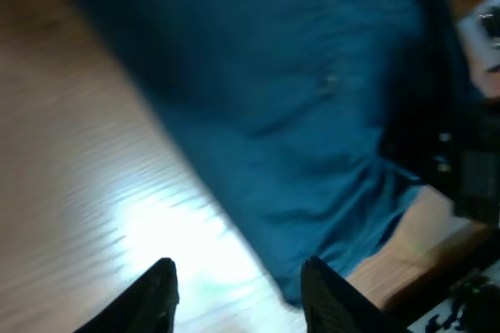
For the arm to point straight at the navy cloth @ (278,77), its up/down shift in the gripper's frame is 3.1 cm up.
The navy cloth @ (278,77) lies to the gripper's right.
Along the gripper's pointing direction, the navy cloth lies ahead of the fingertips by 16.0 cm.
